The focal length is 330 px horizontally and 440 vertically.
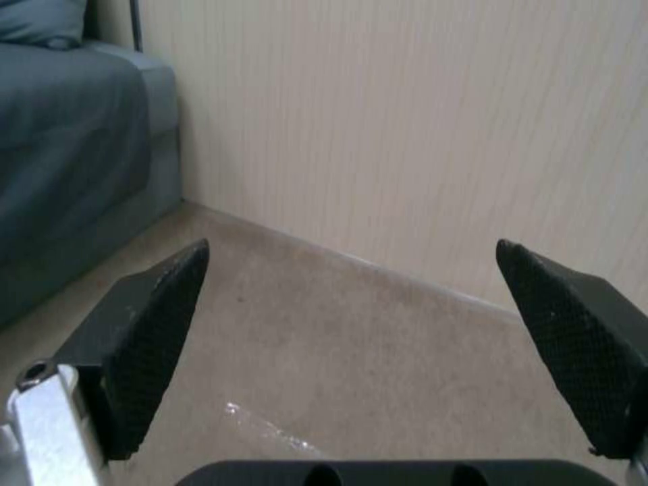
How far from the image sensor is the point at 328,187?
31.39 inches

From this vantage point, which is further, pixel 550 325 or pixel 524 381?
pixel 524 381

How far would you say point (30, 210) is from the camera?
0.509 meters

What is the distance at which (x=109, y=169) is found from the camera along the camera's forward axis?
644 millimetres

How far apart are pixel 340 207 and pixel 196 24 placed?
460 mm

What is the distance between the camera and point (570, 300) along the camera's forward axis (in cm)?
8.7

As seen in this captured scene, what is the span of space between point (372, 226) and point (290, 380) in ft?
1.179

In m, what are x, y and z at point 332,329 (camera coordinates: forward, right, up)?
(0.662, 0.014, -0.129)

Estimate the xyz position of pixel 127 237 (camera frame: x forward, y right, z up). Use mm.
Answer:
(771, -465, 11)

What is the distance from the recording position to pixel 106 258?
0.723 m

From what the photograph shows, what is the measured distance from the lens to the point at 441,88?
0.639m

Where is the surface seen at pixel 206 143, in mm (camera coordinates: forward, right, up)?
(861, -313, 197)

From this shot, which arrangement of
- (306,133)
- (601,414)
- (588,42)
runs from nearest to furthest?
(601,414), (588,42), (306,133)

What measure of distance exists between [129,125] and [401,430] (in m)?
0.678

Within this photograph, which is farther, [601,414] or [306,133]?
[306,133]

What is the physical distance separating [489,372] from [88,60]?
0.889m

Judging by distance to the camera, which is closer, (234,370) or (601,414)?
(601,414)

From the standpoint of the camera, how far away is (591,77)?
55.8cm

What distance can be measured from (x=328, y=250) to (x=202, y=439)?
1.570 feet

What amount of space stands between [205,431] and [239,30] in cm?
61.2

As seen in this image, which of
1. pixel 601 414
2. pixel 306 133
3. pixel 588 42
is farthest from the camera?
pixel 306 133

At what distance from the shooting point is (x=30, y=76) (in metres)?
0.509

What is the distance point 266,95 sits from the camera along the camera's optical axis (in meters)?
0.760
